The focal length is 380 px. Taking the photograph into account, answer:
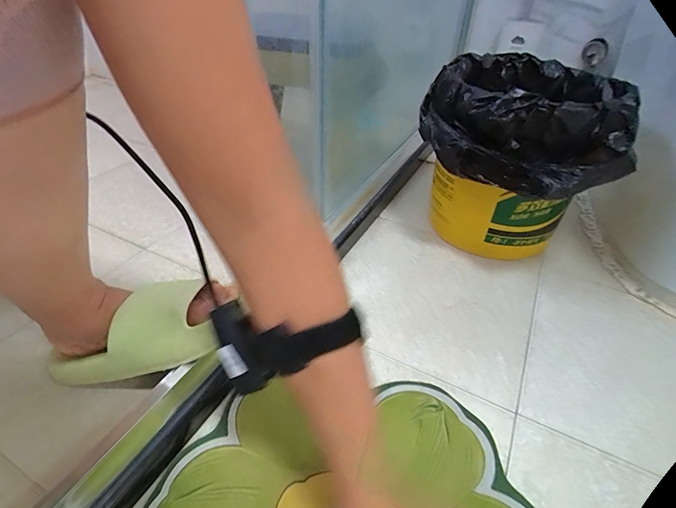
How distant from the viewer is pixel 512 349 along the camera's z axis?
502mm

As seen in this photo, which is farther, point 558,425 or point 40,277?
point 558,425

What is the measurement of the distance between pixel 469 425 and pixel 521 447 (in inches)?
2.15

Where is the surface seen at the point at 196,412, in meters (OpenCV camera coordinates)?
(-0.155, 0.174, 0.416)

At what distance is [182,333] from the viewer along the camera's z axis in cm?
38.0

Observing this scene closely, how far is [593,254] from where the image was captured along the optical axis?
0.668 meters

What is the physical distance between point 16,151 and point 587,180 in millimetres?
573

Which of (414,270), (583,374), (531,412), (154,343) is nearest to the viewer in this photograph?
(154,343)

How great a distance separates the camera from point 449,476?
1.232ft

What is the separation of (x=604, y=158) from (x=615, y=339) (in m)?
0.249

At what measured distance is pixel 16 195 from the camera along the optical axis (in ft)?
0.827

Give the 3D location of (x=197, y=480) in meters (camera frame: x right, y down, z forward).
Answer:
(-0.137, 0.220, 0.369)

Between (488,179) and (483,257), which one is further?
(483,257)

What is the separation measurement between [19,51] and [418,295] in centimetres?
50.3

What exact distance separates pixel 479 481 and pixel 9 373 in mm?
555

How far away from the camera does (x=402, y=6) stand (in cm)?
86.3

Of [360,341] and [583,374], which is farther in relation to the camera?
[583,374]

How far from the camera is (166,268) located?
60.4cm

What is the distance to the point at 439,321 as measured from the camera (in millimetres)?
537

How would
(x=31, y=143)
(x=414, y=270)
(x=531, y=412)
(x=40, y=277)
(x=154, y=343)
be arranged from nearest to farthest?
(x=31, y=143)
(x=40, y=277)
(x=154, y=343)
(x=531, y=412)
(x=414, y=270)

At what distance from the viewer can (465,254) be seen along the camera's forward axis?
0.660 m

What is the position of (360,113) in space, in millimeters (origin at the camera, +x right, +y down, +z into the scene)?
(54, -336, 910)

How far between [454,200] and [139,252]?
530 mm
